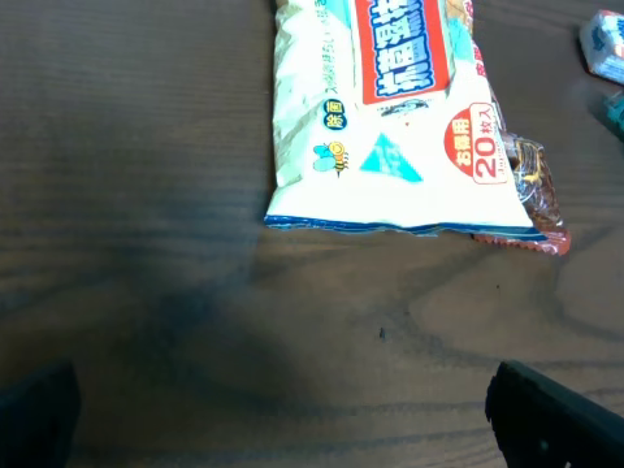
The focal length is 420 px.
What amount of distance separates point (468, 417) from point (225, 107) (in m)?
0.19

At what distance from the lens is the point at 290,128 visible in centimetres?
20.3

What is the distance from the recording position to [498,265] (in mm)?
237

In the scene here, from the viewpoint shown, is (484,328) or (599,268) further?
(599,268)

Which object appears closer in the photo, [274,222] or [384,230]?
[274,222]

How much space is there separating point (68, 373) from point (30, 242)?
9.4 centimetres

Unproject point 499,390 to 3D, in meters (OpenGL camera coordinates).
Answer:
(0.041, -0.034, -0.094)

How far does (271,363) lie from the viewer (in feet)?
0.57

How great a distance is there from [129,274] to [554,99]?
1.045 feet

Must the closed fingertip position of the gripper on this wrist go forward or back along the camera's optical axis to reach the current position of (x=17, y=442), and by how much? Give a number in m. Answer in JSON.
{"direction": "back", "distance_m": 0.023}

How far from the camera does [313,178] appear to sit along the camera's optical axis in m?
0.18

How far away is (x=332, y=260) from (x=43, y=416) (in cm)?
14.0

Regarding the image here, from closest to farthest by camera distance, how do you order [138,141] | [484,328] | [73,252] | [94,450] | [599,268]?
[94,450] → [73,252] → [138,141] → [484,328] → [599,268]

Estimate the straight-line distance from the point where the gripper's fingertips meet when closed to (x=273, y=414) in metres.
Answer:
0.08

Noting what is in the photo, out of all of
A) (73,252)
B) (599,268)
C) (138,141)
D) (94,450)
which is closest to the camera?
(94,450)

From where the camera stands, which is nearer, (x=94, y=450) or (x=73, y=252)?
(x=94, y=450)

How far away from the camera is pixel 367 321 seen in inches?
7.71

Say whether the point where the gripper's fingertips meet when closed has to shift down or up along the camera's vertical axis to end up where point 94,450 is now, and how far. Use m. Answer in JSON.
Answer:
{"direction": "down", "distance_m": 0.041}

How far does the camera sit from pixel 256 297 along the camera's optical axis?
0.18 meters

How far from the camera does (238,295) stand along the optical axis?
7.04 inches

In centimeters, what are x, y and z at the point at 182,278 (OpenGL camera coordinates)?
(-5.4, -1.9, -17.3)

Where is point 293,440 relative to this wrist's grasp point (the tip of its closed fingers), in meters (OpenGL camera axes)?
(0.001, -0.047, -0.069)

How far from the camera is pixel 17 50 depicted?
0.621 ft

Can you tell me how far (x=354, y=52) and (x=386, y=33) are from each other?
0.061 feet

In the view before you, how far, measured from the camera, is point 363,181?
0.19 m

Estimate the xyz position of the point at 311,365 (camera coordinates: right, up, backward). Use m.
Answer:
(-0.001, -0.056, -0.178)

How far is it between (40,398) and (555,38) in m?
0.43
